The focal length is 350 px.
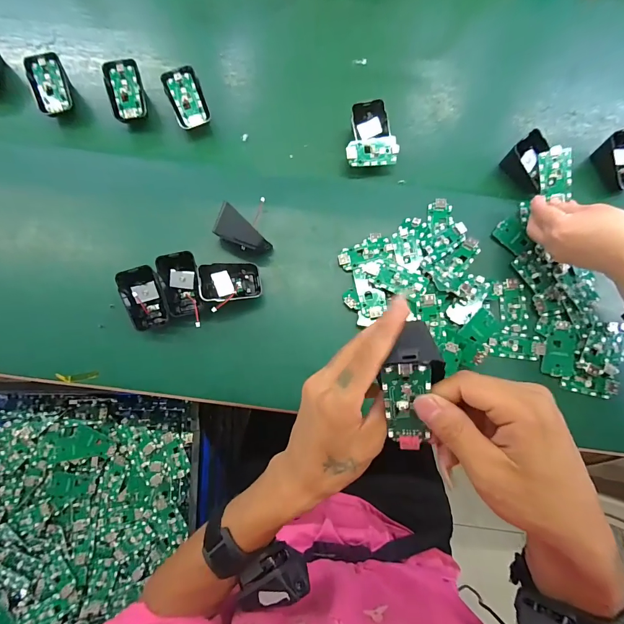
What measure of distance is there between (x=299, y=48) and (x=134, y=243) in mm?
379

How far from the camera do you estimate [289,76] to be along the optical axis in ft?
1.740

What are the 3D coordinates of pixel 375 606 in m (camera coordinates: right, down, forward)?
(0.058, 0.271, 0.300)

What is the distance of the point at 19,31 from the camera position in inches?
20.96

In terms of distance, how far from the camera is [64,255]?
42.7 cm

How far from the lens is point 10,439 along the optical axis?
0.487 m

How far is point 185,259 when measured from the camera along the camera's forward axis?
39.7cm

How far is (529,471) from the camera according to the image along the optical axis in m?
0.194

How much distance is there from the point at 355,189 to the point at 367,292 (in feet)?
0.481

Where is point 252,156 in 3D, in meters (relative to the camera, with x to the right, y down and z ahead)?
(-0.079, -0.202, 0.485)

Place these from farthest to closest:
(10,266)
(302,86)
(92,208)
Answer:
(302,86) → (92,208) → (10,266)

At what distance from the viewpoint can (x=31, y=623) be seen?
0.421m

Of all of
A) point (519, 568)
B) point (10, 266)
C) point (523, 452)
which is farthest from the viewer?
point (10, 266)

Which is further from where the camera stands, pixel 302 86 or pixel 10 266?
pixel 302 86

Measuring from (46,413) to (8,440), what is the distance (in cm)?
7.4

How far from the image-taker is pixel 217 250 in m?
0.445

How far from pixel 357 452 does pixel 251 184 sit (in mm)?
366

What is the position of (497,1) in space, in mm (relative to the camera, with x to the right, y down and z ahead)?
(283, -469, 593)

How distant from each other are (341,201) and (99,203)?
313 mm

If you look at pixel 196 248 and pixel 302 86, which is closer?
pixel 196 248

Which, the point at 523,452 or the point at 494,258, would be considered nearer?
the point at 523,452

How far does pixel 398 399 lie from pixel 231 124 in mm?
435

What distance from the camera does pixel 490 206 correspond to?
468 millimetres
